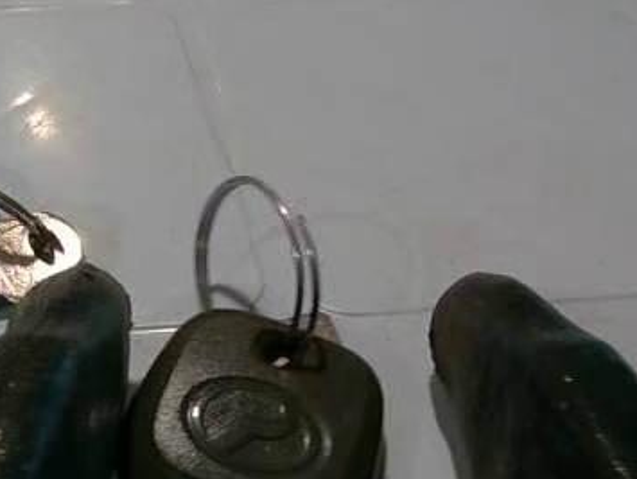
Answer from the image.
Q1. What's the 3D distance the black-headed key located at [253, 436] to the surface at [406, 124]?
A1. Somewhere around 9.8 centimetres.

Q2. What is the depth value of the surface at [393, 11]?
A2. It's roughly 20.4 centimetres from the lens.

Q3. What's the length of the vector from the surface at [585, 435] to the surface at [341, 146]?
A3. That's roughly 9.5 centimetres.

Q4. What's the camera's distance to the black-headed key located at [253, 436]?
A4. Estimated at 8.7 centimetres.

